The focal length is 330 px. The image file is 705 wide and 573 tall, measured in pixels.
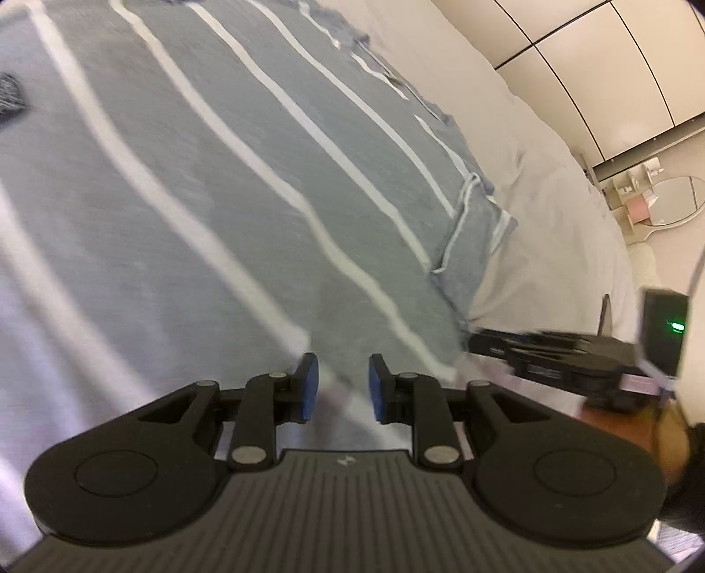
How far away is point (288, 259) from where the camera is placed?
18.8 centimetres

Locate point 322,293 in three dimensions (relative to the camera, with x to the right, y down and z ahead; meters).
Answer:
(-0.017, 0.002, 0.195)

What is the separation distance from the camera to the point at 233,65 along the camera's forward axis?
0.21 metres

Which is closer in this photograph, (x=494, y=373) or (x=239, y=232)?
(x=239, y=232)

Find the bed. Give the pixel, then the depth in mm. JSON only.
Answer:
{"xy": [551, 212], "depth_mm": 412}

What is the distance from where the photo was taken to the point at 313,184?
0.735 feet

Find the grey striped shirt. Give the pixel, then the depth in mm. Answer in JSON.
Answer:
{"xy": [229, 185], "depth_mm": 180}

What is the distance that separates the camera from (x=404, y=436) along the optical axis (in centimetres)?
19.3

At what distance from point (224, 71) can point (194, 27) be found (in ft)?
0.23

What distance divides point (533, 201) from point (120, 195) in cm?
48.4

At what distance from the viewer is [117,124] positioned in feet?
0.45

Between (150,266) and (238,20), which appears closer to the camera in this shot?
(150,266)

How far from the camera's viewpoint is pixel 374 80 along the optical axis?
0.31 meters

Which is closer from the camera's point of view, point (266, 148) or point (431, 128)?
point (266, 148)

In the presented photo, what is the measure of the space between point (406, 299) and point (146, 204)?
0.18 m

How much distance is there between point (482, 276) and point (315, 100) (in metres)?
0.23

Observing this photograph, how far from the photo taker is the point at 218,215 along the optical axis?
0.17 metres

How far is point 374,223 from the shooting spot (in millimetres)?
248

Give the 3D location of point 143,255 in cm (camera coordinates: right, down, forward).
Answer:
(-9.8, -1.6, 13.4)
